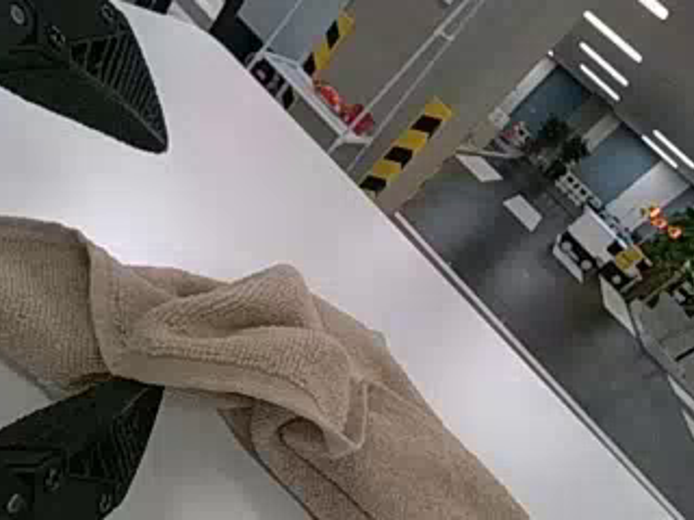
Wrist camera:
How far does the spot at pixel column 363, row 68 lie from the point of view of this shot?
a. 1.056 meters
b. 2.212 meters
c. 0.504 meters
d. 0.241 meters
b
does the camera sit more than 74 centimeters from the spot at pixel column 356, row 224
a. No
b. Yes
a
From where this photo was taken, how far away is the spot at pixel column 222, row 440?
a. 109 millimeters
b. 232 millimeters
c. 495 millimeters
b
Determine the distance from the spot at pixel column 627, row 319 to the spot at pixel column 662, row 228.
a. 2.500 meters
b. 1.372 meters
a
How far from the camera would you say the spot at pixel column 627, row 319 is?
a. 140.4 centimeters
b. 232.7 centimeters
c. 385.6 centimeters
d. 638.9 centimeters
d
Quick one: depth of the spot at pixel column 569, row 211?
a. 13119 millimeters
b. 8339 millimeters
b
